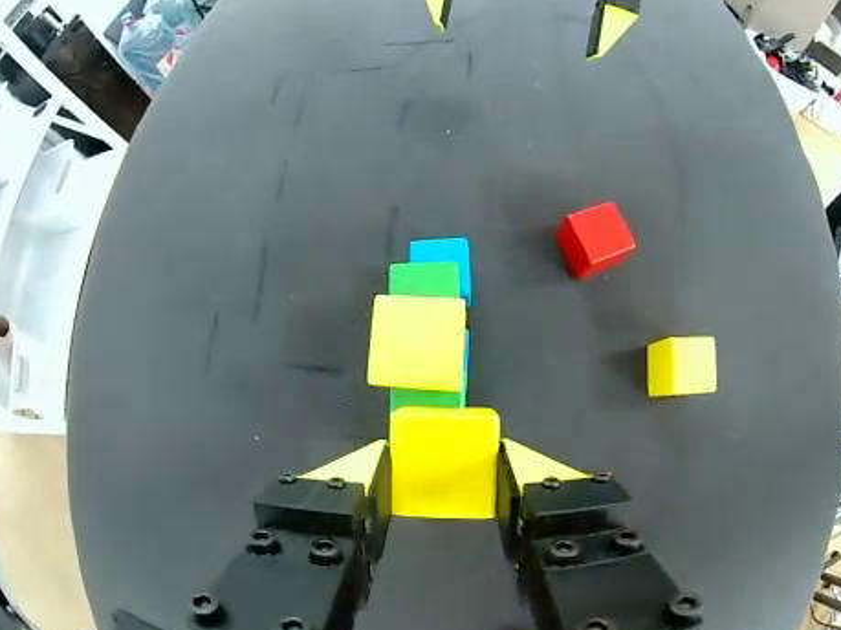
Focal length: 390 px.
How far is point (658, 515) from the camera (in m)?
0.178
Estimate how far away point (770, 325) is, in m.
0.199
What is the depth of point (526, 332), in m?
0.211
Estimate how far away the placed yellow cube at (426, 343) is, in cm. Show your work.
Real size: about 3.0 cm
Edge pixels: (371, 339), (464, 346)
Size in the image = sqrt((464 - 371)^2 + (346 - 339)^2) = 93 px
Distance from the camera = focal length * real size / size in the image = 390 * 3.0 / 93 = 12.6 cm
